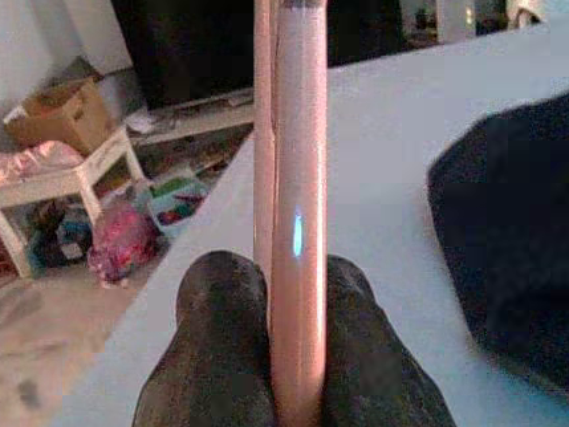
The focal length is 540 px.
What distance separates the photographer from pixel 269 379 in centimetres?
6.3

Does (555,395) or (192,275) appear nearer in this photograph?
(192,275)

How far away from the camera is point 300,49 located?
7.1 cm

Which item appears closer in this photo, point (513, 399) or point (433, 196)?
point (513, 399)

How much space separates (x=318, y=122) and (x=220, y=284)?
0.027 m

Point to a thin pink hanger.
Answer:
(296, 192)

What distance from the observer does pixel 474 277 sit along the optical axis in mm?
276

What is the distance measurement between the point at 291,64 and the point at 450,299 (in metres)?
0.221

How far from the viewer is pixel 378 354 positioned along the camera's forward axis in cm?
6.4

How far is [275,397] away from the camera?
6.2 centimetres

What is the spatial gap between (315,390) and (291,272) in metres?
0.014

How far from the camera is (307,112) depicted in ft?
0.229

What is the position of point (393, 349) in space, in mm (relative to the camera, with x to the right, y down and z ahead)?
(13, 17, 68)

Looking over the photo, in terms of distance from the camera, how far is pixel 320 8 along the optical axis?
7.2cm

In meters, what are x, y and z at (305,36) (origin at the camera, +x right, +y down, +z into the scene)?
(0.003, -0.023, 0.071)

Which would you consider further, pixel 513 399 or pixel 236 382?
pixel 513 399

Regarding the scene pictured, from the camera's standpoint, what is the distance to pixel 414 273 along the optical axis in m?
0.296
